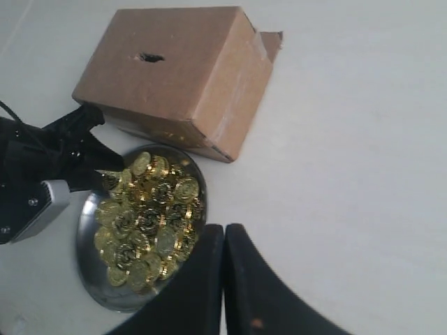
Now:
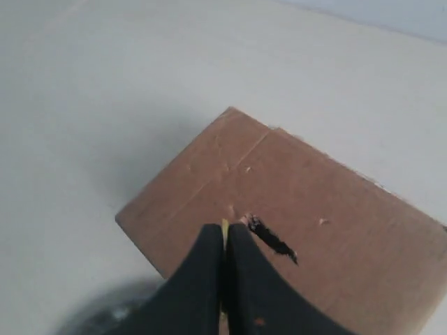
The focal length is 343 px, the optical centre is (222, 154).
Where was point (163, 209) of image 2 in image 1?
[94, 76]
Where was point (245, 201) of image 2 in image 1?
[135, 49]
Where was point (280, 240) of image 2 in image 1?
[154, 55]
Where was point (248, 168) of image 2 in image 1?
[134, 33]
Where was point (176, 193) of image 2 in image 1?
[99, 66]
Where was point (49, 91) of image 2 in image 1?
[28, 84]
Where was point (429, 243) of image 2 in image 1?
[221, 15]
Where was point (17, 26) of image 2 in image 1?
out of view
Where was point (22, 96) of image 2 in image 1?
[11, 96]
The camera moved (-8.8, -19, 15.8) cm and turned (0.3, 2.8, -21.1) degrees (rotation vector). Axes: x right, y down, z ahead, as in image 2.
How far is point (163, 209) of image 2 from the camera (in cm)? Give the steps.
In image 1: (94, 76)
Lens distortion: small
Without the rotation = (94, 76) rotated by (-0.3, -2.8, 21.1) degrees = (112, 32)
Parallax in y = 32 - 209 = -177 px
Pixels from centre = 32 - 154 = -122 px
Depth = (focal length * move down - pixels from centre * move ahead) / parallax = (343 * (-19) - (-122) * 15.8) / (-177) = (-6517 - (-1927.6)) / (-177) = -4589.4 / (-177) = 25.9 cm
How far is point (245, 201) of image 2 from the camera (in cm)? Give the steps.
In image 1: (135, 49)
Lens distortion: small
Without the rotation = (135, 49) rotated by (-0.3, -2.8, 21.1) degrees = (161, 22)
Parallax in y = 22 - 201 = -179 px
Pixels from centre = 22 - 154 = -132 px
Depth = (focal length * move down - pixels from centre * move ahead) / parallax = (343 * (-19) - (-132) * 15.8) / (-179) = (-6517 - (-2085.6)) / (-179) = -4431.4 / (-179) = 24.8 cm
